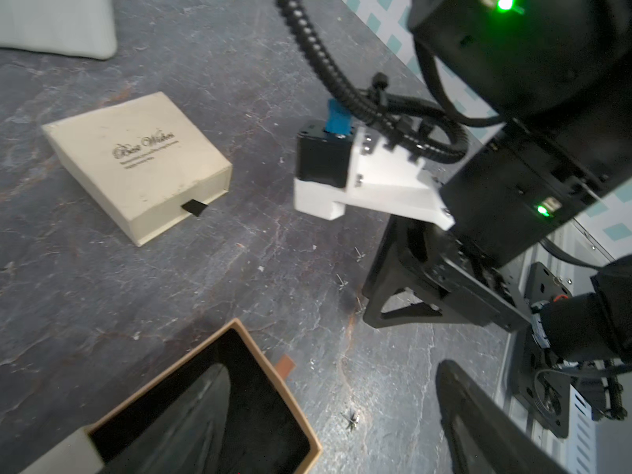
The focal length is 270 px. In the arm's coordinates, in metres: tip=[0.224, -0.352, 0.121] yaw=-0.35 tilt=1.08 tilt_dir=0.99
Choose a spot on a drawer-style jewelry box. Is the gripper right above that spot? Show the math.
Drawer-style jewelry box: pixel (265, 369)
Where the gripper would land: (276, 391)
Error right in the picture ≈ -0.008 m
Error up in the picture ≈ 0.011 m
Picture right, in the arm's axes = (cos(yaw), sin(yaw)) = (cos(-0.35), sin(-0.35)) = (0.939, -0.343)
Picture up, in the arm's axes = (-sin(yaw), cos(yaw)) = (0.343, 0.939)
Move = error right * picture right + error up * picture up = -0.008 * (0.939, -0.343) + 0.011 * (0.343, 0.939) = (-0.004, 0.013) m
New position = tip + move = (0.224, -0.352) + (-0.004, 0.013) = (0.220, -0.339) m
Length of the move = sqrt((-0.004)^2 + 0.013^2) = 0.014 m
Lined up (within 0.02 m)? 0.014 < 0.02, so yes
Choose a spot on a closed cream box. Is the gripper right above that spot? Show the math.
Closed cream box: pixel (142, 164)
Where the gripper would land: (276, 391)
Error right in the picture ≈ -0.109 m
Error up in the picture ≈ 0.120 m
Picture right, in the arm's axes = (cos(yaw), sin(yaw)) = (cos(-0.35), sin(-0.35)) = (0.939, -0.343)
Picture up, in the arm's axes = (-sin(yaw), cos(yaw)) = (0.343, 0.939)
Move = error right * picture right + error up * picture up = -0.109 * (0.939, -0.343) + 0.120 * (0.343, 0.939) = (-0.061, 0.150) m
New position = tip + move = (0.224, -0.352) + (-0.061, 0.150) = (0.163, -0.202) m
Length of the move = sqrt((-0.061)^2 + 0.150^2) = 0.162 m
Lined up (within 0.02 m)? 0.162 >= 0.02, so no
